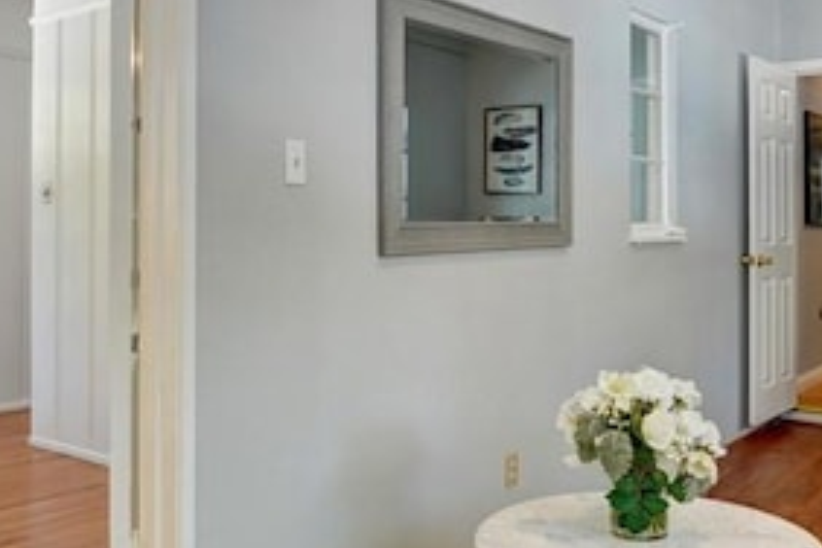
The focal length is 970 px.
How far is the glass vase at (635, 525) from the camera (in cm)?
194.7
